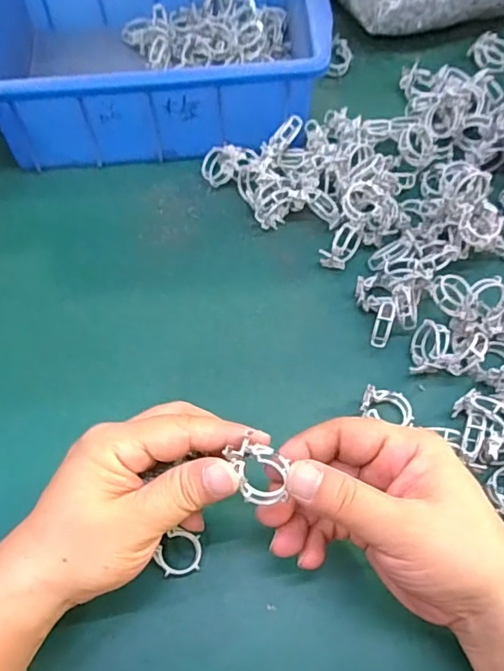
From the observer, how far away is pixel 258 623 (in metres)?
0.263

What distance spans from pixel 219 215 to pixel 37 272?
0.137 metres

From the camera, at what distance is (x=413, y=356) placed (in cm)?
35.0

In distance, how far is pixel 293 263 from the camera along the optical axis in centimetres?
39.6

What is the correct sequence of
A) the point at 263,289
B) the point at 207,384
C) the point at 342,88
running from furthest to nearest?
the point at 342,88 > the point at 263,289 > the point at 207,384

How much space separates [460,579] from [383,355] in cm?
16.7

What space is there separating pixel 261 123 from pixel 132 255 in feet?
0.431

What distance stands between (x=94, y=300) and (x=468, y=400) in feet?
0.822

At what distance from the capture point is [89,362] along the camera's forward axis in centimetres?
35.8

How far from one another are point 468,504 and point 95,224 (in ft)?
1.048

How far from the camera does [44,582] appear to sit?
0.208m

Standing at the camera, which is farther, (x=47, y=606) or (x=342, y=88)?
(x=342, y=88)

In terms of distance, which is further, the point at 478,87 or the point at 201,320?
the point at 478,87

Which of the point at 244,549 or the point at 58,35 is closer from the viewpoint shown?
the point at 244,549

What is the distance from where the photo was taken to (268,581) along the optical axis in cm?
27.7

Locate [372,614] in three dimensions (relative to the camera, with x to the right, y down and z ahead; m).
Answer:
(0.065, 0.150, 0.269)

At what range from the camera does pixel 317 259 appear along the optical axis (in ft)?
1.298

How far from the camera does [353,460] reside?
0.244m

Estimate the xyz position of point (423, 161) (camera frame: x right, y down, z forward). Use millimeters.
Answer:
(122, -120, 424)

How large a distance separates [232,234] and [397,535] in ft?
0.853

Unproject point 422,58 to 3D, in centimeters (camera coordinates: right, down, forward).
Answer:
(13.8, -21.9, 50.0)

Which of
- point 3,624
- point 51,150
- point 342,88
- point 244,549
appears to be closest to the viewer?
point 3,624

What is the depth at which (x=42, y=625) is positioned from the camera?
21.5cm
